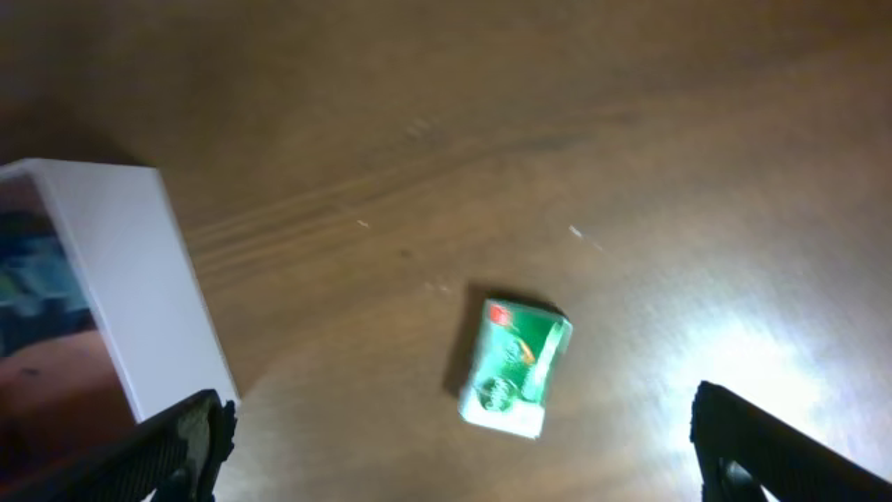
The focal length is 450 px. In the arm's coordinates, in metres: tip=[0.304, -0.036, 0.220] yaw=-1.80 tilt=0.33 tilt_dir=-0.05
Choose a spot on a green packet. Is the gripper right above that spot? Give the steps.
Green packet: pixel (524, 332)
Going straight down, the gripper lands at: (464, 265)
Gap right in the picture ≈ 0.041 m
Gap up in the picture ≈ -0.041 m
Picture right, in the arm's axes = (cos(yaw), sin(yaw)) = (cos(-1.80), sin(-1.80)) = (-0.227, -0.974)
Picture up, in the arm's axes = (-sin(yaw), cos(yaw)) = (0.974, -0.227)
Move = gap right · picture right + gap up · picture up = 0.041 · (-0.227, -0.974) + (-0.041) · (0.974, -0.227) = (-0.049, -0.031) m
New position = tip + move = (0.304, -0.036) + (-0.049, -0.031) = (0.255, -0.067) m
Distance to move = √((-0.049)² + (-0.031)²) = 0.058 m
Lined up (within 0.02 m)? 0.058 ≥ 0.02, so no
